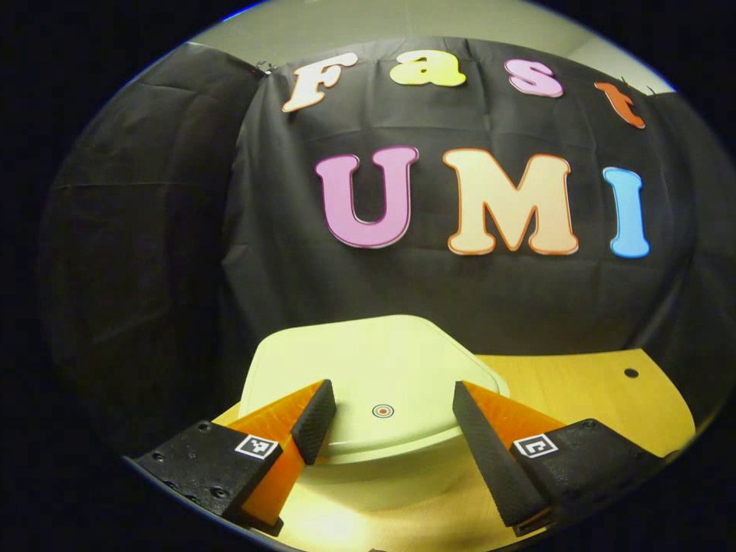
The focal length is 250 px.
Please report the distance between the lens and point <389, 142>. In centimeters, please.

Roughly 55.8 centimeters.

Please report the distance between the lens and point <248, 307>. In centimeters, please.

Roughly 77.2 centimeters.

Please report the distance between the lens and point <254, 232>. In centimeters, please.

Roughly 74.5 centimeters.

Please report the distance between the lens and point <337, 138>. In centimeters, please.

Roughly 60.3 centimeters.

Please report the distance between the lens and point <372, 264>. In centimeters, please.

Roughly 67.8 centimeters.

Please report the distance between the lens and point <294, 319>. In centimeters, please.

Roughly 81.4 centimeters.

